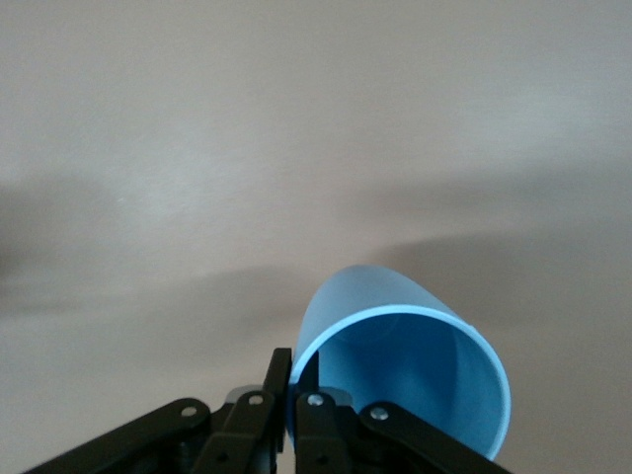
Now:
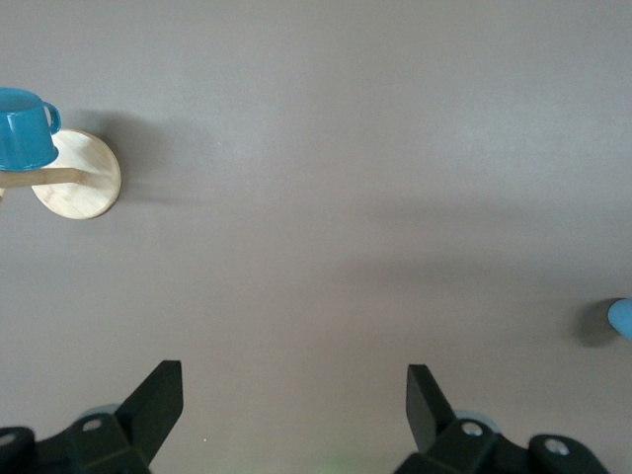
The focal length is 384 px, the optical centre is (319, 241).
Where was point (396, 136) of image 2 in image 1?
[420, 137]
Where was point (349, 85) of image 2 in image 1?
[322, 64]
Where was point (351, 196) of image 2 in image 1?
[357, 251]
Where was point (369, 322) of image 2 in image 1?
hidden
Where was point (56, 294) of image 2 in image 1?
out of view
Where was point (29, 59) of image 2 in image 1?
out of view
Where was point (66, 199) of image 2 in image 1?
out of view
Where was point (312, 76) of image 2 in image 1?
[257, 60]
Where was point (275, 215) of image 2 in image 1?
[234, 304]
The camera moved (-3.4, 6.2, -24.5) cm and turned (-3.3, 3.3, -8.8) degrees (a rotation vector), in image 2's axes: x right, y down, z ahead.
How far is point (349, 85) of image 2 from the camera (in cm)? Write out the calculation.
Same point in image 1: (322, 64)
Lens distortion: small
With the camera's turn undone = (322, 64) rotated by (3.3, -3.3, 8.8) degrees = (329, 38)
Shift in y = 38 − 85 = -47 px
Pixels from centre = 38 − 241 = -203 px
Depth = (focal length × move down − pixels from centre × move ahead) / shift = (384 × 6.2 − (-203) × (-24.5)) / (-47) = (2380.8 − 4973.5) / (-47) = -2592.7 / (-47) = 55.2 cm
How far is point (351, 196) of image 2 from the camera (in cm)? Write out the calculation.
Same point in image 1: (357, 251)
Lens distortion: small
With the camera's turn undone = (357, 251) rotated by (3.3, -3.3, 8.8) degrees = (335, 233)
Shift in y = 233 − 196 = 37 px
Pixels from centre = 233 − 241 = -8 px
Depth = (focal length × move down − pixels from centre × move ahead) / shift = (384 × 6.2 − (-8) × (-24.5)) / 37 = (2380.8 − 196) / 37 = 2184.8 / 37 = 59.0 cm
